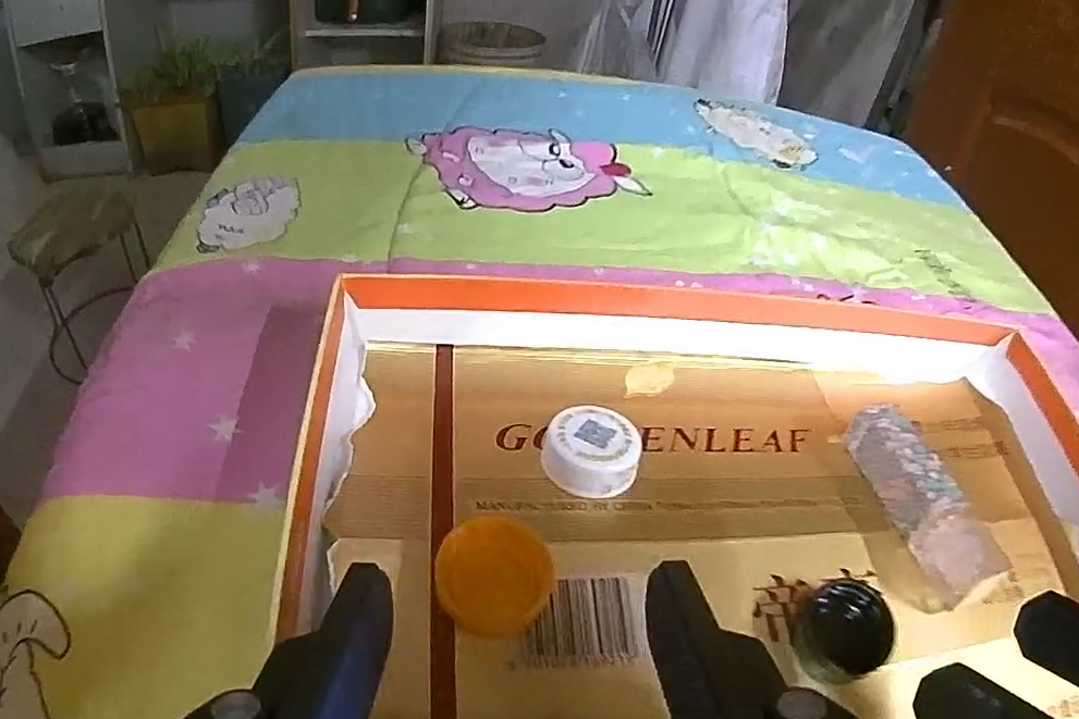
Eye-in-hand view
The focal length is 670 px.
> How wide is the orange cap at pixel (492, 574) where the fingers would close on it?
My estimate is 32 mm.
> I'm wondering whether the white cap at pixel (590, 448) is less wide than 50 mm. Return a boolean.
True
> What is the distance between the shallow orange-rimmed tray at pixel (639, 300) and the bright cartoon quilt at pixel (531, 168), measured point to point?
Looks like 160 mm.
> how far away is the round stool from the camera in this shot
The round stool sits about 914 mm away.
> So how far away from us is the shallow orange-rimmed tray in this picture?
I'd say 235 mm.
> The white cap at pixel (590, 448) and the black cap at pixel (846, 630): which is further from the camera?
I think the white cap.
